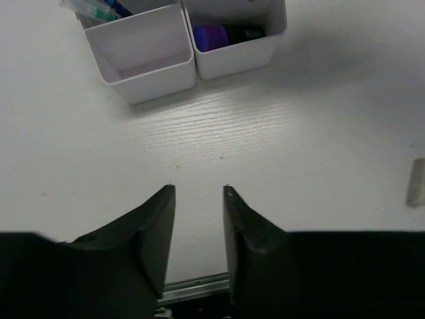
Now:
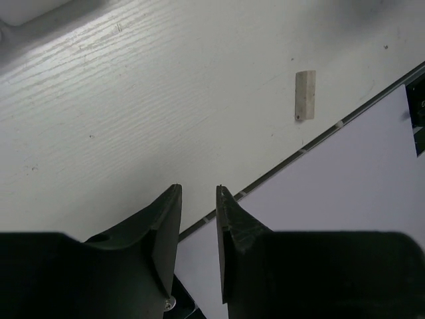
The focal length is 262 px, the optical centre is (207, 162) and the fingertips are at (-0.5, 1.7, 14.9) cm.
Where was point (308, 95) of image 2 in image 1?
[423, 180]
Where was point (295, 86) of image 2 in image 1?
[411, 170]
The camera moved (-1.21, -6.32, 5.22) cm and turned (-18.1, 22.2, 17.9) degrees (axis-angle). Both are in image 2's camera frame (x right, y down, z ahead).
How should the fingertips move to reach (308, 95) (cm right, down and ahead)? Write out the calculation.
Same point in image 1: (423, 180)
Lens distortion: small
Without the rotation = (423, 180) rotated by (18.1, -22.2, -17.9) degrees = (281, 57)
Disparity in y = 57 - 95 = -38 px
Pixels from centre = 57 - 162 = -105 px
Depth = (focal length × move down - pixels from centre × move ahead) / disparity = (262 × (-6.32) - (-105) × 5.22) / (-38) = (-1655.84 - (-548.1)) / (-38) = -1107.74 / (-38) = 29.2 cm
Right of the camera = (x - centre x) × depth / focal length = (308 - 207) × 29.2 / 262 = 11.3 cm
Down from the camera = (y - centre y) × depth / focal length = (95 - 162) × 29.2 / 262 = -7.5 cm
Offset = (right, down, depth) - fingertips = (11.3, -7.5, 29.2) - (-0.5, 1.7, 14.9) = (11.8, -9.2, 14.3) cm
Between the fingers? no
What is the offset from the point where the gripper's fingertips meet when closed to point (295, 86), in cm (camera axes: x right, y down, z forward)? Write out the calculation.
Same point in image 1: (411, 170)
Lens distortion: small
Without the rotation = (411, 170) rotated by (18.1, -22.2, -17.9) degrees = (271, 50)
Disparity in y = 50 - 86 = -36 px
Pixels from centre = 50 - 162 = -112 px
Depth = (focal length × move down - pixels from centre × move ahead) / disparity = (262 × (-6.32) - (-112) × 5.22) / (-36) = (-1655.84 - (-584.64)) / (-36) = -1071.2 / (-36) = 29.8 cm
Right of the camera = (x - centre x) × depth / focal length = (295 - 207) × 29.8 / 262 = 10.0 cm
Down from the camera = (y - centre y) × depth / focal length = (86 - 162) × 29.8 / 262 = -8.6 cm
Offset = (right, down, depth) - fingertips = (10.0, -8.6, 29.8) - (-0.5, 1.7, 14.9) = (10.5, -10.3, 14.9) cm
Between the fingers? no
